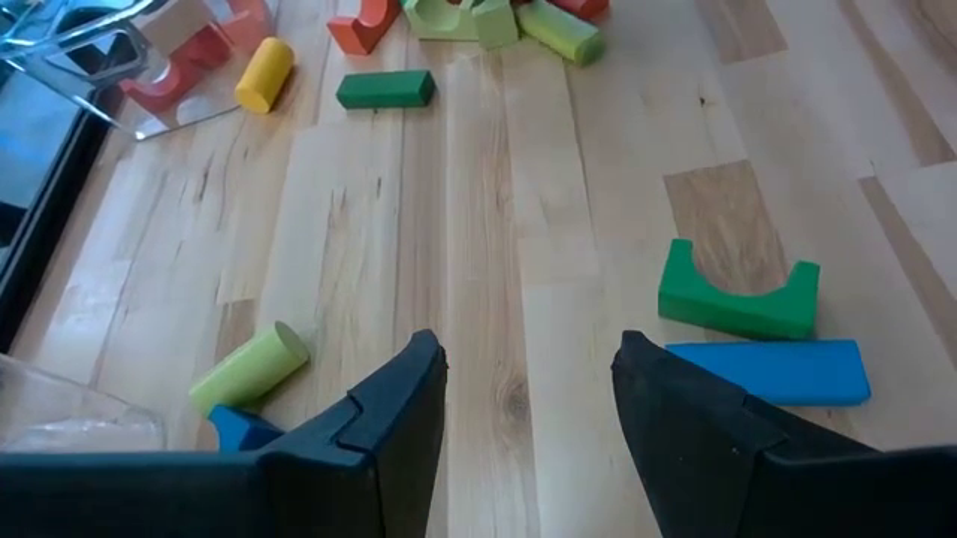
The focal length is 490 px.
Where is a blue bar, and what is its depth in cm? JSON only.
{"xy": [770, 371], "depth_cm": 20.1}
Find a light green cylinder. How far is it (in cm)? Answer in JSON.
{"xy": [250, 366], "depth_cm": 26.7}
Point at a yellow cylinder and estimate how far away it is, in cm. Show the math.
Position in the image: (265, 72)
Endpoints: (249, 109), (283, 41)
Size in the image = sqrt((283 - 249)^2 + (109 - 41)^2) = 76 px
Real size ≈ 6.7 cm
Distance from the camera = focal length * real size / size in the image = 490 * 6.7 / 76 = 43.2 cm
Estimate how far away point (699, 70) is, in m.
0.303
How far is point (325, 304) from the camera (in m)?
0.304
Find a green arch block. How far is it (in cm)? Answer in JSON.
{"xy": [733, 311], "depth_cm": 20.5}
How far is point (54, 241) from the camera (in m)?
0.413
